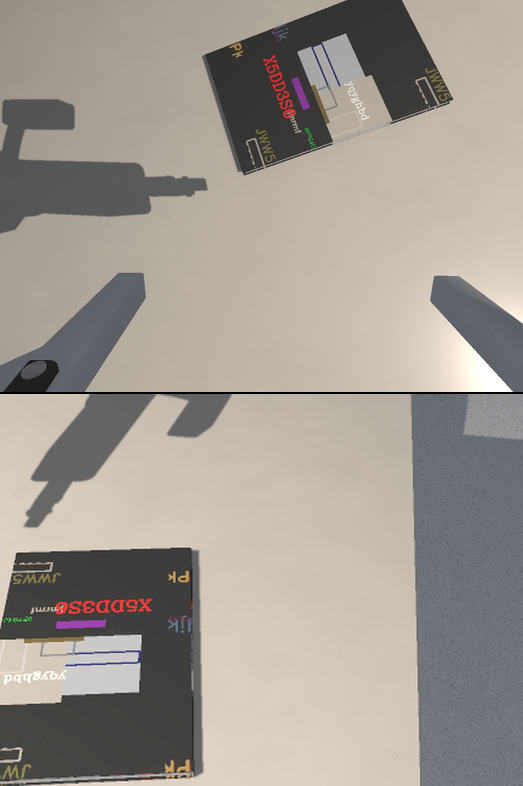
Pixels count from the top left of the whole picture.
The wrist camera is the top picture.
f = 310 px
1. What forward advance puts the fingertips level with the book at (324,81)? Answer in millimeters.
~260 mm
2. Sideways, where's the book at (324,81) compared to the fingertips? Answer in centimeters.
5.8 cm right
